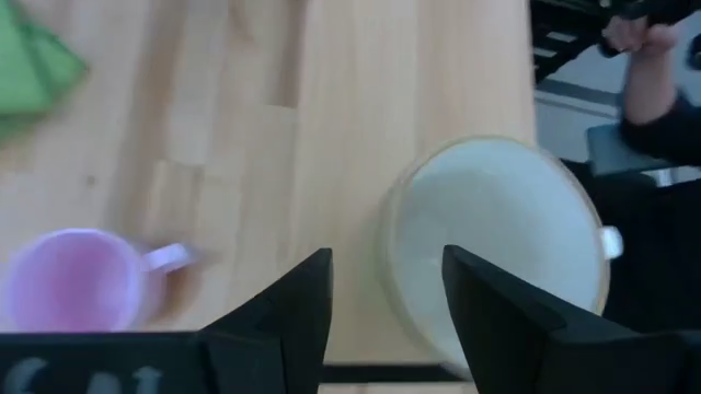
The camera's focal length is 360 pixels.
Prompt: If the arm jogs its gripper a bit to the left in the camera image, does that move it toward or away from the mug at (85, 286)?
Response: Toward

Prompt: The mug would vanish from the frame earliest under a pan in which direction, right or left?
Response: Right

